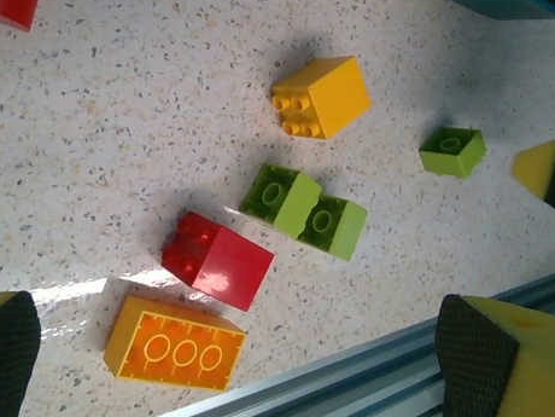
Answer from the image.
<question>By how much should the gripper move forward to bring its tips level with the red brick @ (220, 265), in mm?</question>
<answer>Approximately 103 mm</answer>
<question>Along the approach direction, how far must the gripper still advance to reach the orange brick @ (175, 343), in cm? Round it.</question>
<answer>Approximately 9 cm</answer>
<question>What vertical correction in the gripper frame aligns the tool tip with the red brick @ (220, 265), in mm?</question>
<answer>77 mm down</answer>
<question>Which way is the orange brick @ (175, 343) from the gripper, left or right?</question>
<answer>Left</answer>
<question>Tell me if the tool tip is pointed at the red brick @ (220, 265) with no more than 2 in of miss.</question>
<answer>No</answer>
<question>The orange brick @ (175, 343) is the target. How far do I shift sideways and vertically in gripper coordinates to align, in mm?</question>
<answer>29 mm left, then 112 mm down</answer>
